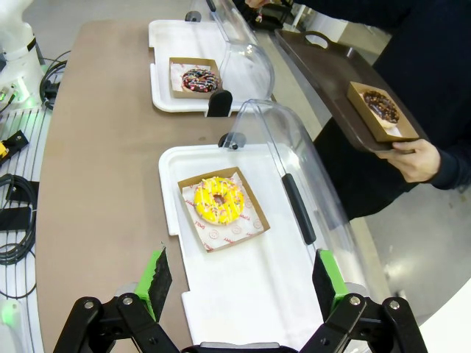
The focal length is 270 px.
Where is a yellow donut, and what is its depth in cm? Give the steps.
Pixel: (218, 196)
Edges: (194, 200), (243, 200)
Size in pixels = 243 − 194 = 49 px
True size ≈ 9.1 cm
Depth = focal length × true size ÷ size in pixels = 270 × 9.1 ÷ 49 = 50.1 cm
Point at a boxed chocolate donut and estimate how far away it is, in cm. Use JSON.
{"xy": [195, 76], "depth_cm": 63.1}
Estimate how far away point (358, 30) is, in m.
4.136
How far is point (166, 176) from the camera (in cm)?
48.3
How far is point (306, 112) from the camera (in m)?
2.230
